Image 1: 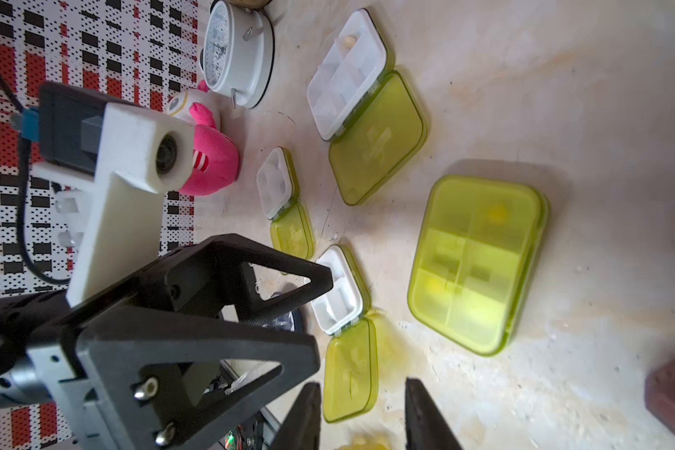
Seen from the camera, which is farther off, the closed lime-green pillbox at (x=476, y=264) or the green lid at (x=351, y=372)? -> the green lid
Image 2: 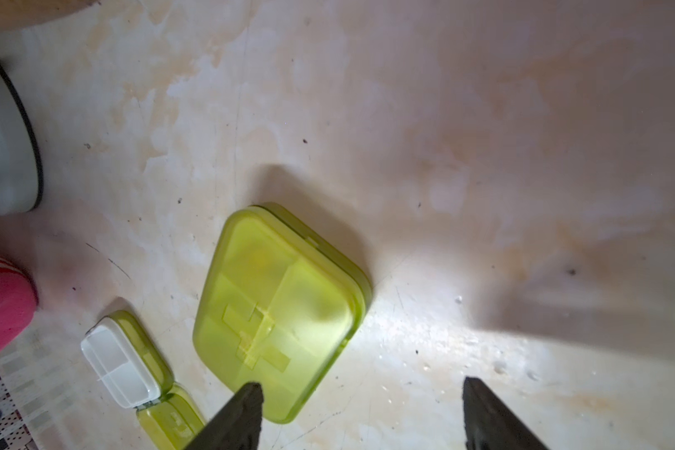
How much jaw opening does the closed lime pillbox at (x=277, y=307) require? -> approximately 0.069 m
